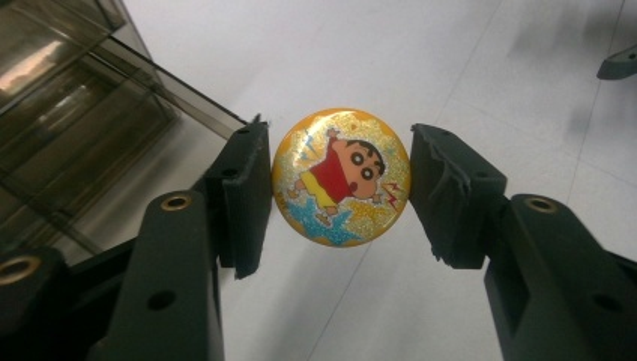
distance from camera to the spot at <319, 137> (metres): 0.094
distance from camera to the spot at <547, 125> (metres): 0.224
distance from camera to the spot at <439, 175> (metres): 0.085
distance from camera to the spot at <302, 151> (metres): 0.094
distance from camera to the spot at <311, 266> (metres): 0.170
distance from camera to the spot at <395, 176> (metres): 0.093
